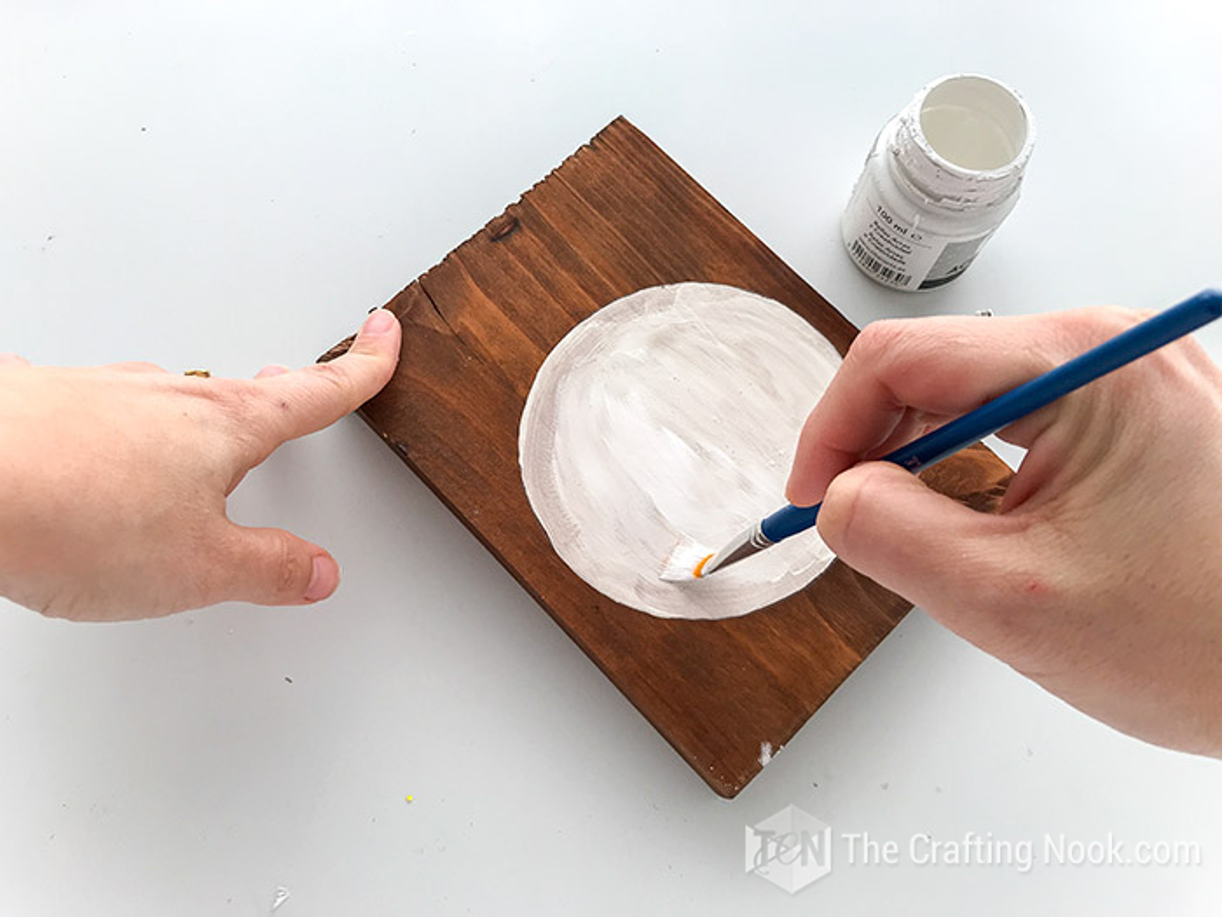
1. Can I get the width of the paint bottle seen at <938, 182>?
Best guess: 0.05 meters.
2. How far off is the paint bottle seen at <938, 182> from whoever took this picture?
It's about 0.39 meters away.
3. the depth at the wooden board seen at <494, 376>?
Approximately 0.43 meters.
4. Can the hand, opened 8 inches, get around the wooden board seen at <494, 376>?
yes
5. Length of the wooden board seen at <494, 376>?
Maybe 0.21 meters.
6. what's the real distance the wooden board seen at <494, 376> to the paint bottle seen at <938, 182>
Close to 0.16 meters.
